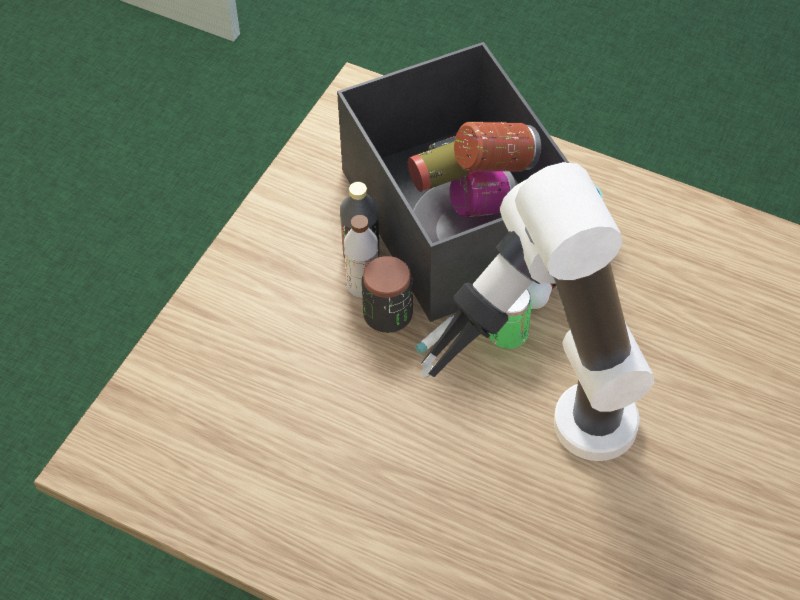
The 3D distance between the jar located at x=497, y=147 and the bottle located at x=358, y=252 comes to 0.30 meters.
The 3D distance between the spot at x=306, y=212 and the spot at x=789, y=547 comes to 1.07 meters.
The 3D distance between the spot at x=606, y=459 and the spot at x=450, y=197 comes to 0.59 meters.
The 3D distance between the spot at x=388, y=177 and the spot at x=404, y=351 comes to 0.31 meters.
The estimated depth of the spot at x=450, y=197 from the camera is 2.63 meters.
The bottle located at x=358, y=252 has a depth from the camera of 2.46 meters.
As far as I can tell, the spot at x=388, y=177 is 2.45 meters from the camera.
In camera coordinates, the jar located at x=497, y=147 has a depth of 2.45 meters.
